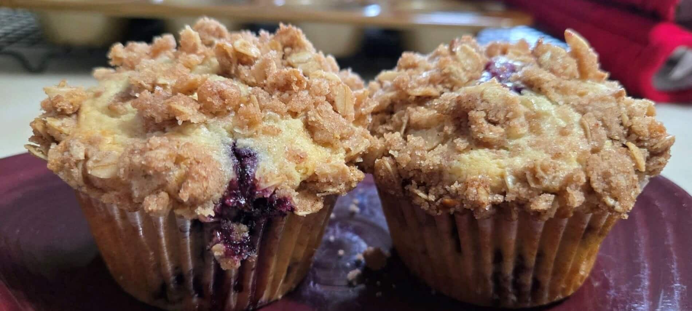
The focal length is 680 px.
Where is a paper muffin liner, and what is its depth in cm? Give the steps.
Location: (497, 253)
Edges: (393, 242), (592, 261)
Apparent span = sqrt((592 - 393)^2 + (261 - 242)^2) = 200 px
Actual span: about 5.1 cm
Distance = focal length * actual span / apparent span = 680 * 5.1 / 200 = 17.3 cm
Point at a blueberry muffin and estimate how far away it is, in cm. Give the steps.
Location: (508, 165)
Edges: (378, 184), (672, 142)
Apparent span = sqrt((672 - 378)^2 + (184 - 142)^2) = 297 px
Actual span: about 7.3 cm
Distance = focal length * actual span / apparent span = 680 * 7.3 / 297 = 16.7 cm
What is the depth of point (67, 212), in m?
0.20
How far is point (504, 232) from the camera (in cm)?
16.5
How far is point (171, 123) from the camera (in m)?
0.15
